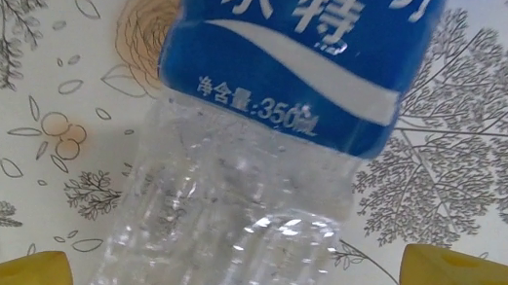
How far off is the blue-capped bottle at pixel (312, 5) from the hand's fingertips (cm)? Number only.

6.3

